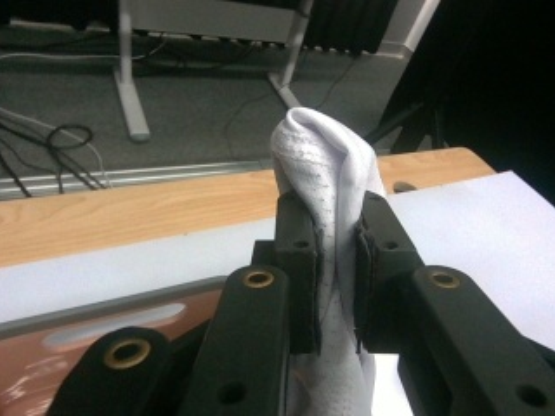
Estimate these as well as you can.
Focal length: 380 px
**Estimate the distance from the camera to point (x=78, y=262).
A: 33.6 cm
B: 15.5 cm**
A

**What's the distance from my viewpoint to point (x=85, y=260)?
A: 23.3 cm
B: 49.6 cm
C: 15.9 cm
D: 34.0 cm**
D

**Check whether point (x=347, y=21) lies at a greater depth than point (x=547, y=243).
A: Yes
B: No**
A

